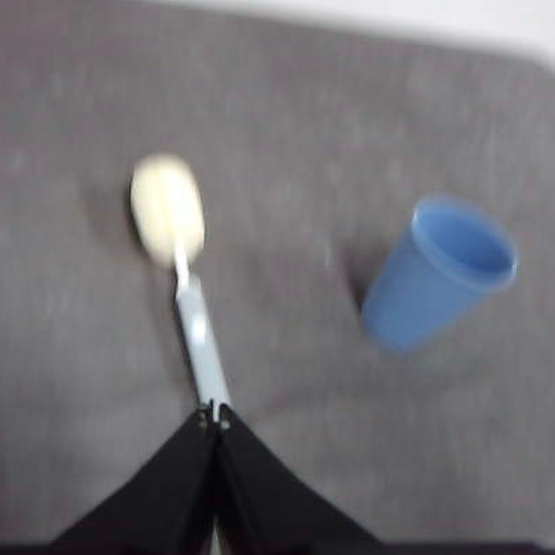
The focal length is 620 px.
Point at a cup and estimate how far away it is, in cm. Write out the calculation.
Location: (443, 267)
Edges: (391, 255), (476, 303)
Size in the image = √((476 − 391)² + (303 − 255)²) = 98 px
Real size ≈ 6.9 cm
Distance = focal length × real size / size in the image = 620 × 6.9 / 98 = 43.7 cm
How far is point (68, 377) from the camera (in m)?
0.40
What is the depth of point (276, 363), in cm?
46.2
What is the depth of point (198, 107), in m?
0.64
